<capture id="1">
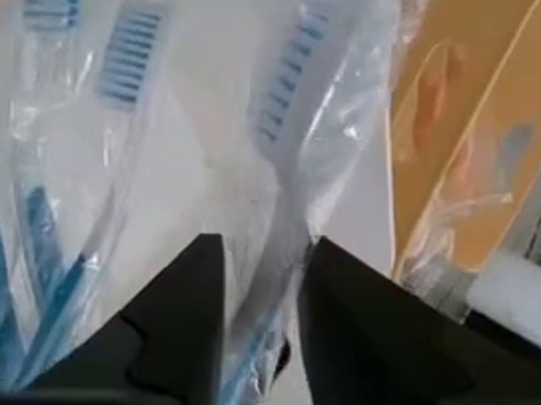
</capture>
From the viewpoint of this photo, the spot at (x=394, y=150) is 24.9 cm away.
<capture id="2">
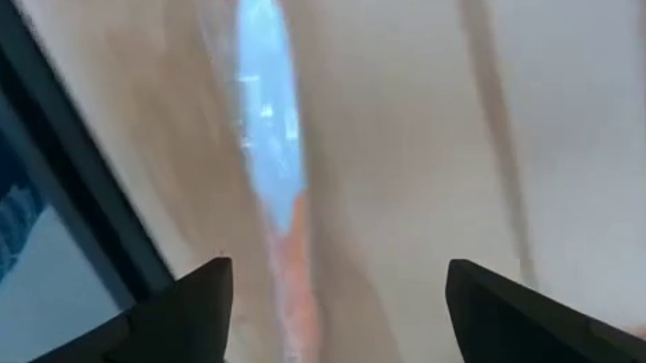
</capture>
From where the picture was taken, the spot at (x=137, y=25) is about 10.3 cm away.
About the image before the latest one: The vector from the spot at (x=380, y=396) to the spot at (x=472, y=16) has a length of 20.4 cm.
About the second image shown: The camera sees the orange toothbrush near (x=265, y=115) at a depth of 11.4 cm.
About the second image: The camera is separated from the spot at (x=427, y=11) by 11.1 cm.
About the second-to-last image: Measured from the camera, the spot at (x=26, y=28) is 14.3 cm away.
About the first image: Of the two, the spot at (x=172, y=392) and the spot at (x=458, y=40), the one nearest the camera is the spot at (x=172, y=392).
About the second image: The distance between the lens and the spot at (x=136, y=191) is 11.6 cm.
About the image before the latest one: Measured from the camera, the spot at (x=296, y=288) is 10.3 cm away.
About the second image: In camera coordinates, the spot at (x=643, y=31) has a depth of 11.9 cm.
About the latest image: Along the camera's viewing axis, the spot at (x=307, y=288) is 13.2 cm out.
